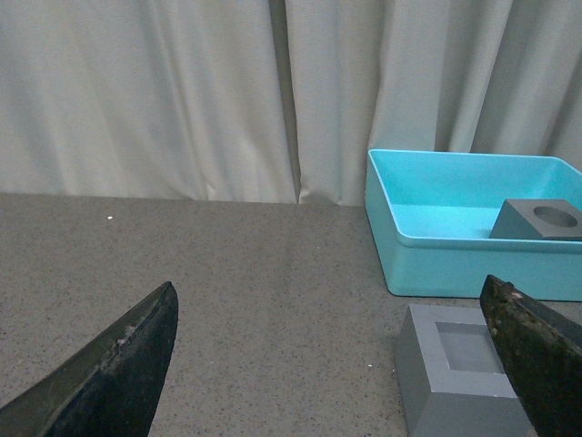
Along the camera's viewing axis, the surface at (215, 305) is 45.1 cm out.
The surface at (482, 217) is at a depth of 63.1 cm.
In camera coordinates, the surface at (105, 54) has a depth of 51.8 cm.
